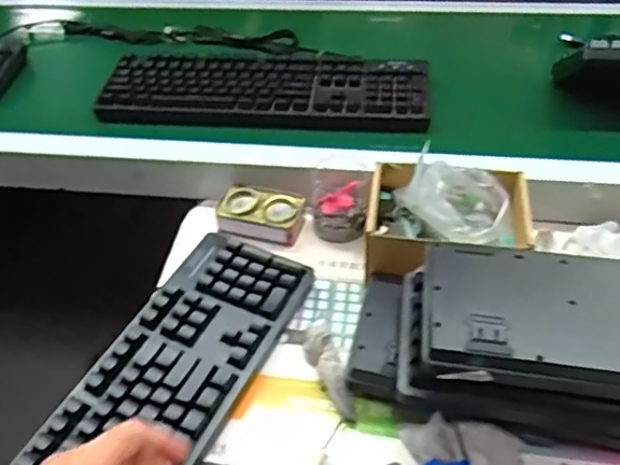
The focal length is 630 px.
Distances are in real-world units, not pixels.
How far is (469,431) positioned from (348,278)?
0.223m

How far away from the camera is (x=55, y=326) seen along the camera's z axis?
68.22 inches

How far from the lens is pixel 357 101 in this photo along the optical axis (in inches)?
32.14

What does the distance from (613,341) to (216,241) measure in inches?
15.69

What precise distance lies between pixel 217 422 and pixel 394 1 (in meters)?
0.848

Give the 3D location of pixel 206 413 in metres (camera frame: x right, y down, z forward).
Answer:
(-0.090, 0.157, 0.543)

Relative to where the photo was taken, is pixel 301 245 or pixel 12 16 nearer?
pixel 301 245

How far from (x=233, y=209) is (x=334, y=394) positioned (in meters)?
0.268

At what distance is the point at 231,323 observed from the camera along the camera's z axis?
2.012ft

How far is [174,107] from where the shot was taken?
33.10 inches

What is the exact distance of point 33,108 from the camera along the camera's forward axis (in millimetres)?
1027

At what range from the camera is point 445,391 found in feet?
1.657

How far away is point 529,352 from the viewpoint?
48.0 cm

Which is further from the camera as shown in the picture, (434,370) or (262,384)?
(262,384)

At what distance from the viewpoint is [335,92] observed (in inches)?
32.64

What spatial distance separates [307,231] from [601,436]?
0.372m

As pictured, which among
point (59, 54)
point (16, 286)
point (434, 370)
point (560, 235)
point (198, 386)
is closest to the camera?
point (434, 370)

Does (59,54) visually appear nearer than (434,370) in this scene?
No

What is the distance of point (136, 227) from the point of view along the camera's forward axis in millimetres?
1726

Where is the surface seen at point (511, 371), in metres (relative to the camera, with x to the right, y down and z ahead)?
(0.152, 0.105, 0.482)

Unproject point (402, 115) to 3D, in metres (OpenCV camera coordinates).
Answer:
(0.116, -0.147, 0.802)

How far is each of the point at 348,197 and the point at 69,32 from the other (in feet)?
2.175

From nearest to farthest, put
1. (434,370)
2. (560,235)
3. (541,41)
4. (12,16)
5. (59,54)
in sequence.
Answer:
(434,370), (560,235), (59,54), (541,41), (12,16)
